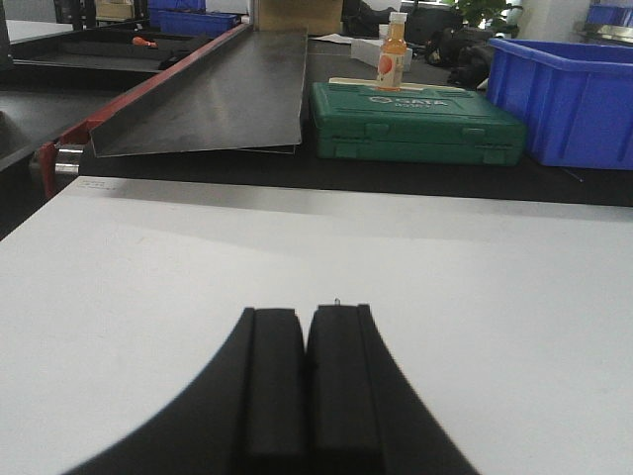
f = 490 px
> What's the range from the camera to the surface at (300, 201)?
72.8 centimetres
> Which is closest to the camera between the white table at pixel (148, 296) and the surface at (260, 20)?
the white table at pixel (148, 296)
